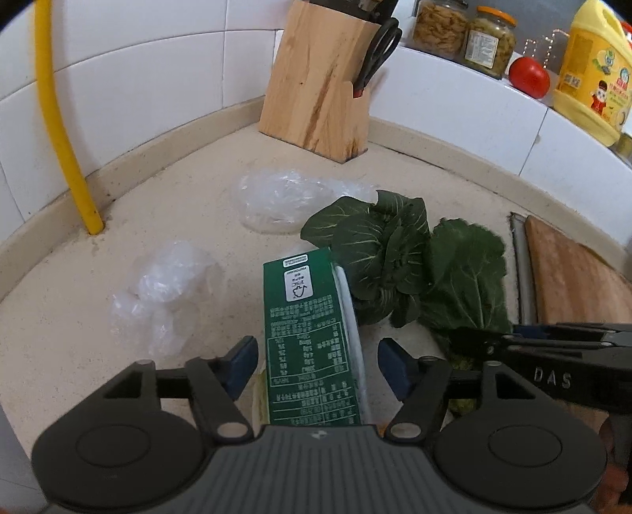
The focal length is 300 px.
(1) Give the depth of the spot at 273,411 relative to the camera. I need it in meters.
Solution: about 0.105 m
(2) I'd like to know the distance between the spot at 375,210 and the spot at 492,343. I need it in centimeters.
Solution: about 10.9 cm
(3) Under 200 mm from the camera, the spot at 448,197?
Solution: no
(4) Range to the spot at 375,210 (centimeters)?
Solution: about 17.7 cm
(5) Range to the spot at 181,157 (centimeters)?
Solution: about 34.4 cm
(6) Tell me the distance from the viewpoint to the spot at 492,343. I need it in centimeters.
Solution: about 15.0 cm
